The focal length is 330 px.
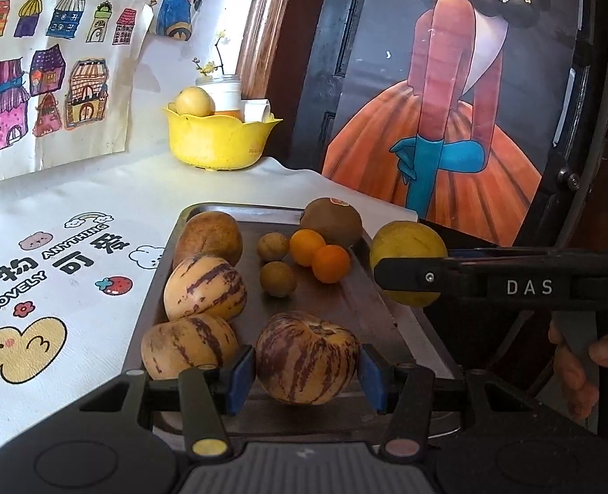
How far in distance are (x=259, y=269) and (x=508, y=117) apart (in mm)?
797

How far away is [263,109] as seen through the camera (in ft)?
1.819

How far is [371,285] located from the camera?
0.293 metres

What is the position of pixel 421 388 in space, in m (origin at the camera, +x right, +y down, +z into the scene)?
(0.032, 0.039, 0.080)

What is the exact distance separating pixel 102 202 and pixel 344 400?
35.8cm

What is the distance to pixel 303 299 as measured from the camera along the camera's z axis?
0.847 feet

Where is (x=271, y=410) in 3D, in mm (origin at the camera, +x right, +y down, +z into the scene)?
(-18, 87, 159)

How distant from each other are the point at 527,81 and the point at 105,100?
3.096 ft

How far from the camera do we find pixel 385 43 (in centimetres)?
69.8

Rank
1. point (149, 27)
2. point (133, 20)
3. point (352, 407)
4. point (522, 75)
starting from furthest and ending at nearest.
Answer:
1. point (522, 75)
2. point (149, 27)
3. point (133, 20)
4. point (352, 407)

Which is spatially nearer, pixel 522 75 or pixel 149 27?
pixel 149 27

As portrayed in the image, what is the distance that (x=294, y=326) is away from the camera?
5.21 inches

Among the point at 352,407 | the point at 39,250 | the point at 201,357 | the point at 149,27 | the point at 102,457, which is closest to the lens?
the point at 102,457

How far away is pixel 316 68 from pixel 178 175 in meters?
0.502

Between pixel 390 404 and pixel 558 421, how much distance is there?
53 millimetres

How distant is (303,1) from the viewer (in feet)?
1.930

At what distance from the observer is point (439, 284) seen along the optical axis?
0.497 ft

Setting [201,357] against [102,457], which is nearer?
[102,457]

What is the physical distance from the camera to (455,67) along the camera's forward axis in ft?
2.231

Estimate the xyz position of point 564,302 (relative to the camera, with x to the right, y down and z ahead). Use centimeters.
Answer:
(10.6, 2.0, 10.1)

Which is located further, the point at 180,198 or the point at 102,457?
the point at 180,198

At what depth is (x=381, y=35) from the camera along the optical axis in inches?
27.22

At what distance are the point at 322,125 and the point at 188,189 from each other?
50.3 centimetres
